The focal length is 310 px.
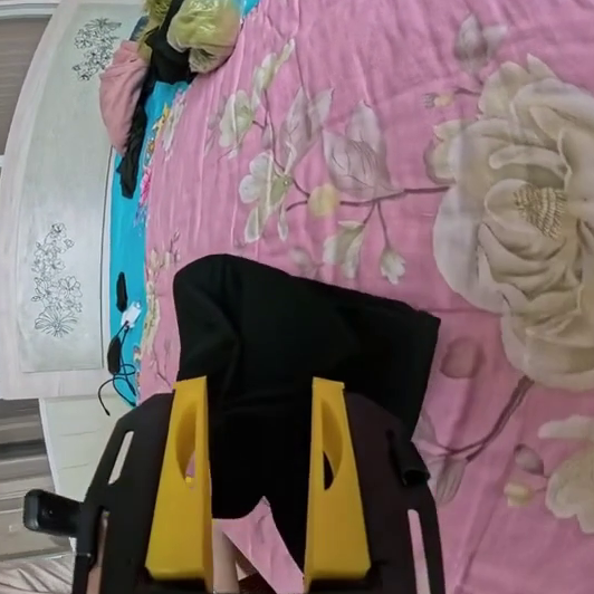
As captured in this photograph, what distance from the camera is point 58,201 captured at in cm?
99.0

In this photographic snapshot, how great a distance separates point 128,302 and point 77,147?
71.4 cm

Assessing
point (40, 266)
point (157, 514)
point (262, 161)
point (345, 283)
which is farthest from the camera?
point (40, 266)

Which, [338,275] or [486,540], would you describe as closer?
[486,540]

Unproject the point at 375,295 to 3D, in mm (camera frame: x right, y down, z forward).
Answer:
(59, -3, 235)

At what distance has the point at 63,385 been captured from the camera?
38.70 inches

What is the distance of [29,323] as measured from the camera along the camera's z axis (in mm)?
922

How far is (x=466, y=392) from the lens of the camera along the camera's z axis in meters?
0.169

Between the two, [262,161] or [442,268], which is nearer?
[442,268]

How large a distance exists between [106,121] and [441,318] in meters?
1.191

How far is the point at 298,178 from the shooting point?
1.008 ft

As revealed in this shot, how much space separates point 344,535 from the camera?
0.056 m

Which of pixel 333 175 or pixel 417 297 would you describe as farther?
pixel 333 175

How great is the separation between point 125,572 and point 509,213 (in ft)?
0.745

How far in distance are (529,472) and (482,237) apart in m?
0.136

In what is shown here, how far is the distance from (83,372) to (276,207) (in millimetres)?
1138

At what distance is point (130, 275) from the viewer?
930 millimetres

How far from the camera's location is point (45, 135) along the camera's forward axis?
0.946m

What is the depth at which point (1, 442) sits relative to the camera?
2073mm

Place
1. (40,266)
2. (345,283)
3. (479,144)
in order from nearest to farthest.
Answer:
(479,144)
(345,283)
(40,266)

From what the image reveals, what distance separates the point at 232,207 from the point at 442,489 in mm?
370

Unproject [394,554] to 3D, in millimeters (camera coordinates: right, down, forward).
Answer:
(24, 54, 51)

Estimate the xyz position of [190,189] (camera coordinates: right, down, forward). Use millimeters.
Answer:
(-172, -188, 507)
